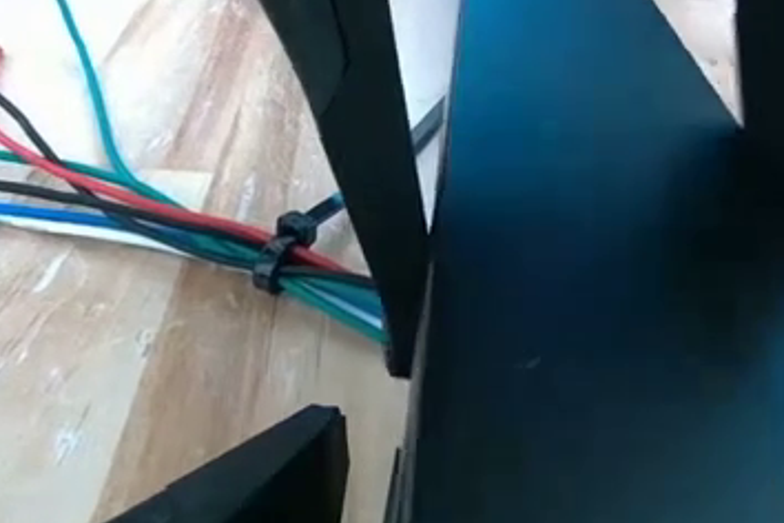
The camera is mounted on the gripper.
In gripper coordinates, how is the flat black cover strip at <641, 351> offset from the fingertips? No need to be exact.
Right by 0cm / up by 3cm / back by 3cm.
